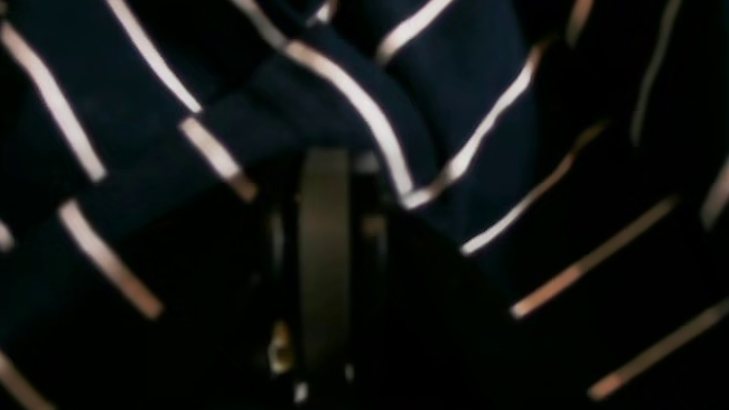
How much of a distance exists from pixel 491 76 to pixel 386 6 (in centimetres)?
2.9

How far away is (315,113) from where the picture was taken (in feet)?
0.42

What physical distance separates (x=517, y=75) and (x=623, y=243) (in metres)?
0.05

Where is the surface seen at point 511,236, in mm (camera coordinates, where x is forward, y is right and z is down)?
(153, 36, 8)

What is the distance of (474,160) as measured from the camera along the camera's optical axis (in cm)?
14.2

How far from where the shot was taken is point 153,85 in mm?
136

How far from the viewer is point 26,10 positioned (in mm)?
131

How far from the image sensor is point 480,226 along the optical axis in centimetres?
14.7

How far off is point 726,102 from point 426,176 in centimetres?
6.3

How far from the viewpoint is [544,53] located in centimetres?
15.1

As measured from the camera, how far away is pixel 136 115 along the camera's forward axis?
13.4cm

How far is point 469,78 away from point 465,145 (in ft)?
0.05

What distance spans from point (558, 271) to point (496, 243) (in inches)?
0.72

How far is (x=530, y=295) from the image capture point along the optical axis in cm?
15.7

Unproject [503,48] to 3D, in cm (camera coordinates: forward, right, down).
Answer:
(14.6, 3.2, -3.6)

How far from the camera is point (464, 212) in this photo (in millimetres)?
142

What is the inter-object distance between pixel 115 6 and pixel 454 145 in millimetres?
81

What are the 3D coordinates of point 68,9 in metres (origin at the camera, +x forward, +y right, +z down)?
(0.133, -0.065, -0.043)
